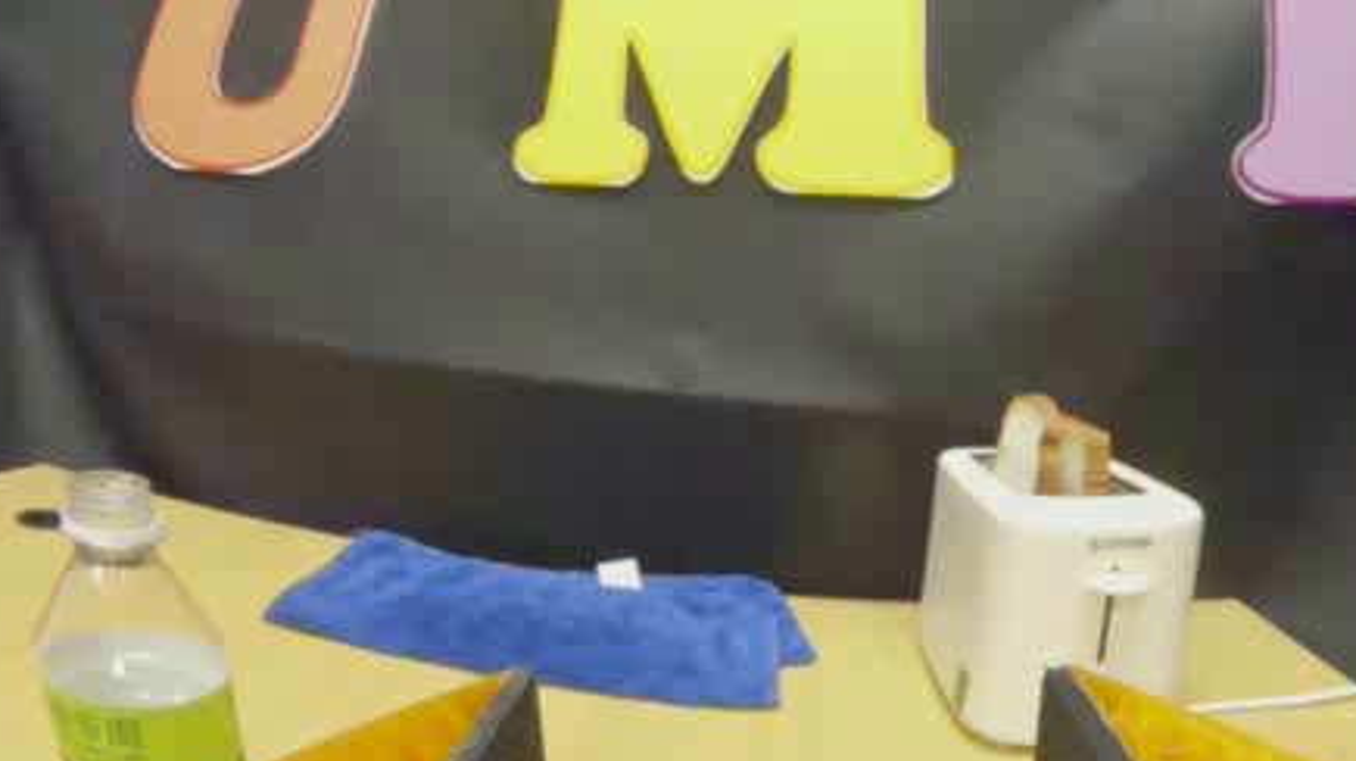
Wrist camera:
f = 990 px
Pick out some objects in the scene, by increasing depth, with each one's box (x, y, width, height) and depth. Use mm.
1. white toaster: [920, 449, 280, 296], 491 mm
2. blue towel: [265, 530, 549, 178], 614 mm

